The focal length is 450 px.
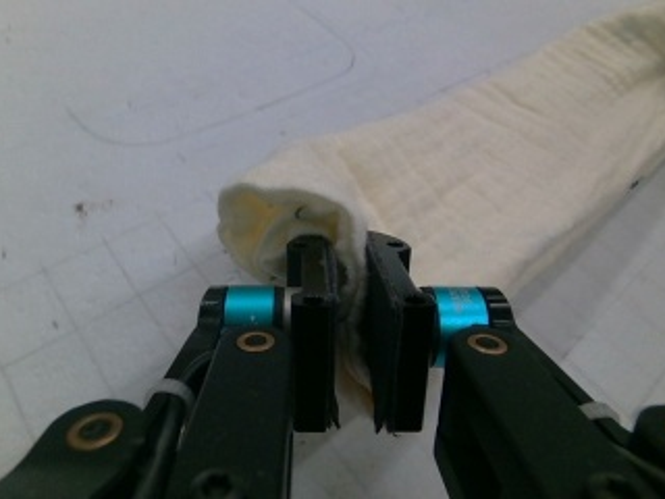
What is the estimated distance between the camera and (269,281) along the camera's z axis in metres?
0.131

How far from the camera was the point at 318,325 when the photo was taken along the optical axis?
0.264ft

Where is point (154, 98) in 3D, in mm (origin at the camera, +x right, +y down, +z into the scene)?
(-77, -65, 190)

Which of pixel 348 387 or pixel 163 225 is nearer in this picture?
pixel 348 387

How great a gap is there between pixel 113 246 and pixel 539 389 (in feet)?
0.425

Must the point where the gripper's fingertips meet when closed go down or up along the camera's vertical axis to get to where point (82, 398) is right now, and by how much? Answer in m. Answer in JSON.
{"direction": "down", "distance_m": 0.032}

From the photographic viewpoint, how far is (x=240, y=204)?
119 millimetres

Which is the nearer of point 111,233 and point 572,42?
point 111,233

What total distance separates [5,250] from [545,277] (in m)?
0.186

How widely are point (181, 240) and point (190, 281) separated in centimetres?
1.7

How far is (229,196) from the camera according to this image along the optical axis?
0.116 meters

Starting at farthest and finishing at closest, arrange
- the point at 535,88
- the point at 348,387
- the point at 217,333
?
the point at 535,88, the point at 348,387, the point at 217,333

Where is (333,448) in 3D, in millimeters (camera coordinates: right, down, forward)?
(0, 53, 121)

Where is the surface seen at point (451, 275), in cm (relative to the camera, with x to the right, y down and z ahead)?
(4.0, 0.9, 15.4)

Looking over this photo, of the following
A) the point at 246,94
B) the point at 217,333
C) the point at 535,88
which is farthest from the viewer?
the point at 535,88

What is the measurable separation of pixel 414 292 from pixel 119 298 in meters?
0.094

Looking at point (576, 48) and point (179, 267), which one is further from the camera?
point (576, 48)

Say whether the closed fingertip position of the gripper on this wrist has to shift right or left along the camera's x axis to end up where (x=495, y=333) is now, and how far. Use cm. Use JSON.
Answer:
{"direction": "right", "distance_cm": 2.5}

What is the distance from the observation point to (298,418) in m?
0.083

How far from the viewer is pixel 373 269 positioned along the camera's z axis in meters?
0.097

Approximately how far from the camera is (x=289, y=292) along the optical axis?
91mm

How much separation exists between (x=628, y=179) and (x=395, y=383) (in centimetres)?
18.0

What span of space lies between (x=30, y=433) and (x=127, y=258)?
0.184ft

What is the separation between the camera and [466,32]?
281 millimetres

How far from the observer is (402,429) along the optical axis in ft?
0.281

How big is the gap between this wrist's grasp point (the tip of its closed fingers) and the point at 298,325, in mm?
35

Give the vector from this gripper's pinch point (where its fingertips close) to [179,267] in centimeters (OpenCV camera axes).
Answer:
(-5.1, -0.2, 2.9)
